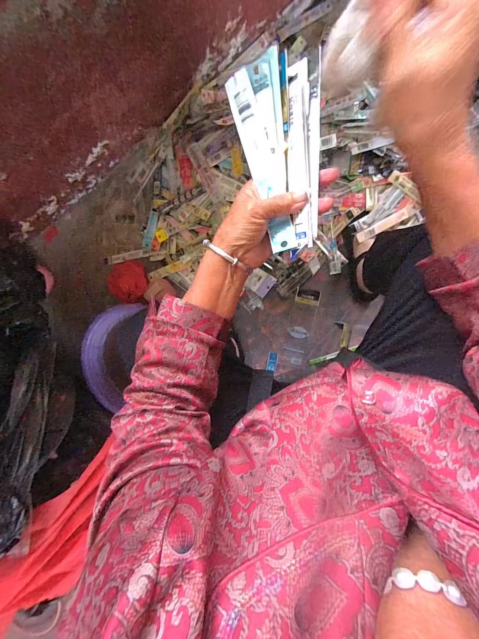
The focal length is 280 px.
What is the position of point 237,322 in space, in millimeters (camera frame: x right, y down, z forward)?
(-4, 9, 772)

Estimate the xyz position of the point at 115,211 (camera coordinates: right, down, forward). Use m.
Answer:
(-0.377, -0.329, 0.843)

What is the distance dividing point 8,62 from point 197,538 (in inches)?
31.14

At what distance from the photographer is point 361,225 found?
670 mm

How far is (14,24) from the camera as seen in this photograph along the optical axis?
0.454 m

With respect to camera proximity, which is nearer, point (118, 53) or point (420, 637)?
point (420, 637)

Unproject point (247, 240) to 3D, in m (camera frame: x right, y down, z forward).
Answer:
(0.008, -0.079, 0.277)

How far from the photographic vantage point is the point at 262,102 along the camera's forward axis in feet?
0.887

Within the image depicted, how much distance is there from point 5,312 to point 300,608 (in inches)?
29.70

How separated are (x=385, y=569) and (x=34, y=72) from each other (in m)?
0.866

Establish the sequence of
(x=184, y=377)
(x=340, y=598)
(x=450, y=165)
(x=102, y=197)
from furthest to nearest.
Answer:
(x=102, y=197) → (x=184, y=377) → (x=450, y=165) → (x=340, y=598)

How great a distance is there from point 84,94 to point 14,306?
0.508m

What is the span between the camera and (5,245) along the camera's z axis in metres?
0.795

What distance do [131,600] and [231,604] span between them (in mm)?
46

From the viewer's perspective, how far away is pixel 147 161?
2.645 ft

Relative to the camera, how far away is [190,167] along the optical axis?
30.21 inches

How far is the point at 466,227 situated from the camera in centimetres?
22.3

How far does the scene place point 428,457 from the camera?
18.5 centimetres

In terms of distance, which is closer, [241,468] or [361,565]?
[361,565]

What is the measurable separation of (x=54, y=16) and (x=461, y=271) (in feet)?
2.439

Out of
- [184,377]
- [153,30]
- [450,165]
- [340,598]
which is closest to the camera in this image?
[340,598]

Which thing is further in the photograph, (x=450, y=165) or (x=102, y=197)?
(x=102, y=197)

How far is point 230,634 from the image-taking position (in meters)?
0.125
